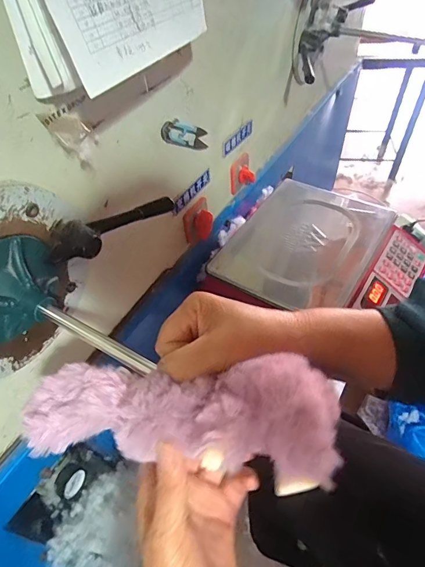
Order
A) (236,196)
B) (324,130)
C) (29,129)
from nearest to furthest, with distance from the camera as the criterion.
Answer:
(29,129), (236,196), (324,130)

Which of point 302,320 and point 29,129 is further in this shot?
point 29,129

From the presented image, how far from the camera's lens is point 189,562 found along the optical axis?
23.5cm

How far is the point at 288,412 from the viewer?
9.09 inches

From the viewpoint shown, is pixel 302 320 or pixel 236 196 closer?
pixel 302 320

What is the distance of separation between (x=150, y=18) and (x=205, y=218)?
0.34 m

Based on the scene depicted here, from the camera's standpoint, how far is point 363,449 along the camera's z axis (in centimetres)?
42.6

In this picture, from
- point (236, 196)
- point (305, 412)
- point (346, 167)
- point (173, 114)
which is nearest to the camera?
point (305, 412)

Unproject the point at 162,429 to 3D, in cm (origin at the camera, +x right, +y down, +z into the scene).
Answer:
(-3.2, 9.2, 24.5)

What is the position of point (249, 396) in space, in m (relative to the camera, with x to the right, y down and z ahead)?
(0.023, 0.071, 0.246)

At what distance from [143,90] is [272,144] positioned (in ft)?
1.44

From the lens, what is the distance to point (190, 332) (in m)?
0.28

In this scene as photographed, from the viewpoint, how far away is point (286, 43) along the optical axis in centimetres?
71.7

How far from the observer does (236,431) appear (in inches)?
8.77

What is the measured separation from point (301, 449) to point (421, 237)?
1.34 m

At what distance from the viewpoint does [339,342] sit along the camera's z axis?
0.28 m

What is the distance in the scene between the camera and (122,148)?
1.460 ft

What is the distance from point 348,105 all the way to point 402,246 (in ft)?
2.65

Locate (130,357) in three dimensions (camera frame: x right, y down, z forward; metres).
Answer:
(-0.067, 0.060, 0.315)

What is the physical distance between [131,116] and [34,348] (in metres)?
0.28

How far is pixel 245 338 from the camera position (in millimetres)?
270

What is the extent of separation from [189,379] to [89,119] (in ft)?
0.92

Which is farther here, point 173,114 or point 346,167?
point 346,167
